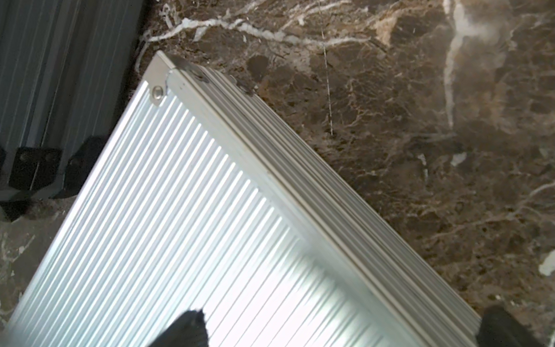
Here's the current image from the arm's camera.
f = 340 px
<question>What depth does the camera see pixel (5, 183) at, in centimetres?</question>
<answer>24.1 centimetres, roughly.</answer>
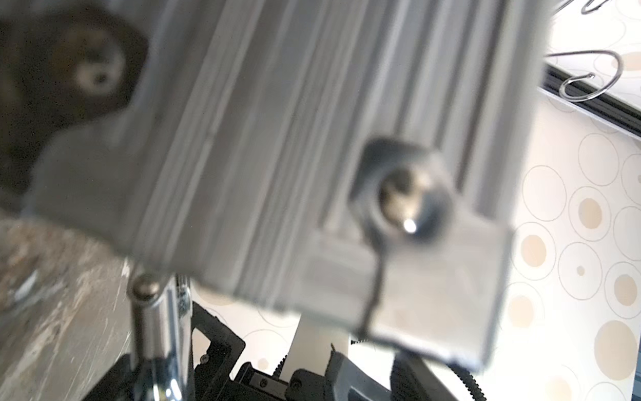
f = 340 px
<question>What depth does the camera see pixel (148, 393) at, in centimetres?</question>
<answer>8.9 centimetres, roughly.</answer>
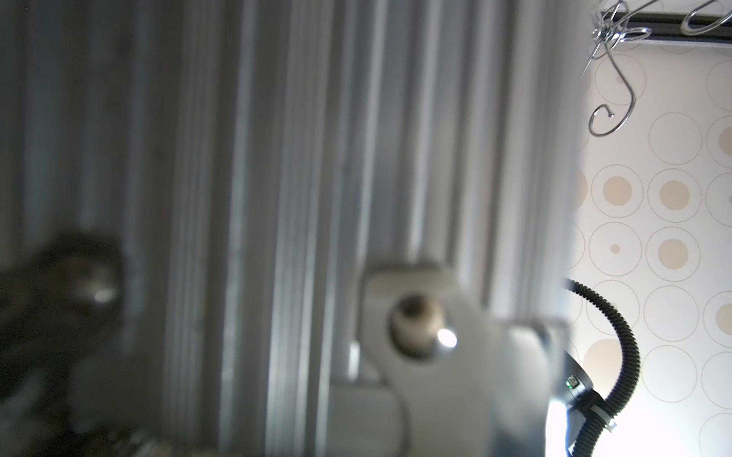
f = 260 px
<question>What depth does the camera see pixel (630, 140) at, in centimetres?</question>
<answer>53.3 centimetres, roughly.</answer>
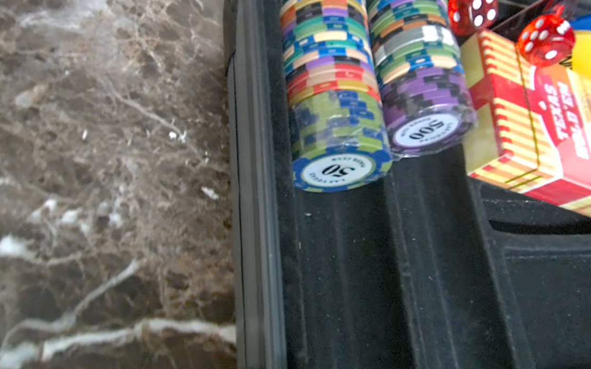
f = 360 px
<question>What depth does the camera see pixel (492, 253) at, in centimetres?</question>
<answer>15.4 centimetres, roughly.</answer>
